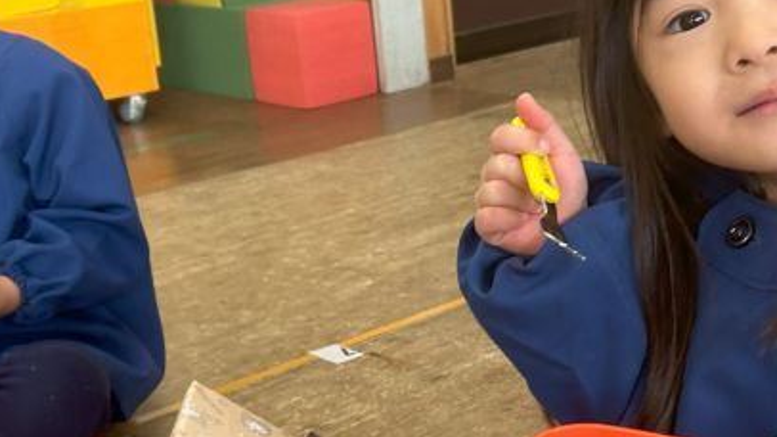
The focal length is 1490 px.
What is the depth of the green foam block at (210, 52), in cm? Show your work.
Edge pixels: (161, 52), (248, 52)
Actual size ≈ 24.5 cm
Apparent size = 248 − 161 = 87 px
Depth = focal length × actual size ÷ apparent size = 1490 × 24.5 ÷ 87 = 419.6 cm
